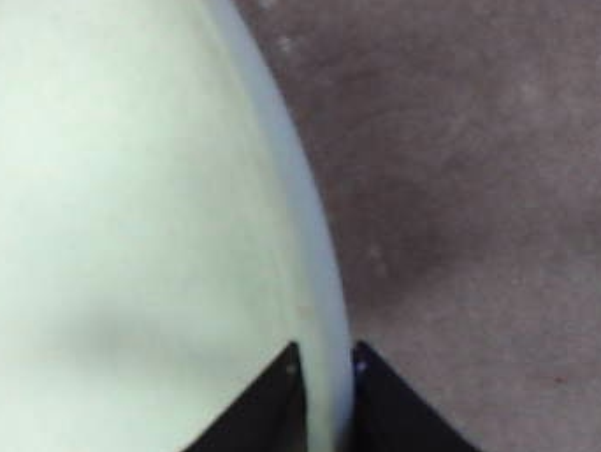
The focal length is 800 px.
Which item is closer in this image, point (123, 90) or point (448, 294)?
point (123, 90)

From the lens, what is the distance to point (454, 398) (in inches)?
14.16

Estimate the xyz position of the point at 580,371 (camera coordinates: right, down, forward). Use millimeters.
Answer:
(111, 58, 315)

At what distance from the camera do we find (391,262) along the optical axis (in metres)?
0.361

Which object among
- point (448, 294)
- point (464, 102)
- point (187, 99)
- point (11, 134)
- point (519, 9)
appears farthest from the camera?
point (448, 294)

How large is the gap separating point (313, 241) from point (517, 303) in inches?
9.20

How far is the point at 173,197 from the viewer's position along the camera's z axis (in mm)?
164

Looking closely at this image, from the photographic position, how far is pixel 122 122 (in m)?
0.166

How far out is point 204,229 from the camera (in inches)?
6.36

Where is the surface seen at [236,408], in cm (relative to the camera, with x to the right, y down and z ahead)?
(-0.8, 2.4, 10.7)

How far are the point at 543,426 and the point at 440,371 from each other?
5.1 cm

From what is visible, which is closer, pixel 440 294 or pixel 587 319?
pixel 587 319

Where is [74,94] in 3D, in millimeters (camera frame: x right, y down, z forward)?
(-48, -28, 172)

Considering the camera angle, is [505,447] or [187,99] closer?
[187,99]

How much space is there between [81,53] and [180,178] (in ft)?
0.111

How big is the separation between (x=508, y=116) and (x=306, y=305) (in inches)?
8.63

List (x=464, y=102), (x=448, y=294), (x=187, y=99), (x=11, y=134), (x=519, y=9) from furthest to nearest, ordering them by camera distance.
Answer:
1. (x=448, y=294)
2. (x=464, y=102)
3. (x=519, y=9)
4. (x=11, y=134)
5. (x=187, y=99)

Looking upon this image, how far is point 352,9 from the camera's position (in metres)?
0.339

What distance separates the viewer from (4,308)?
208mm

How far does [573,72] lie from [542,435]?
151 millimetres

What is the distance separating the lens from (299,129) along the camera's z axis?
373 mm

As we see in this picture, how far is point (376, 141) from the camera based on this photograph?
1.139 ft
